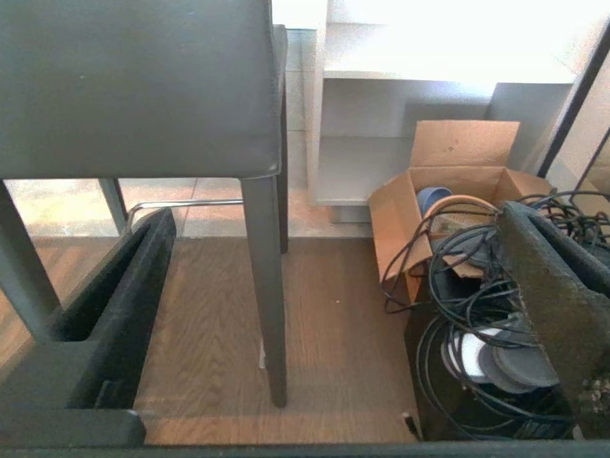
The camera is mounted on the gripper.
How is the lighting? Bright and overexposed at the top right
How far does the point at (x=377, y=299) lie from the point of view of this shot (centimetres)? 98.5
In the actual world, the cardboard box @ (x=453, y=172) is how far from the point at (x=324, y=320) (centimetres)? 47.6
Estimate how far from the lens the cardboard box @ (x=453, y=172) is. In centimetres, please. 99.8
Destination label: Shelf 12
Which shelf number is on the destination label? Shelf 12
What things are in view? A dark chair, a white shelf unit, an open cardboard box, tangled black cables, round grey and white objects, a wooden floor and dark gripper fingers.
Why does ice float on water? Ice is less dense than liquid water.
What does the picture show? A robot's or handheld gripper's view of a wooden floor with a dark chair on the left, a white shelf unit behind, and an open cardboard box and tangled black cables on the right.
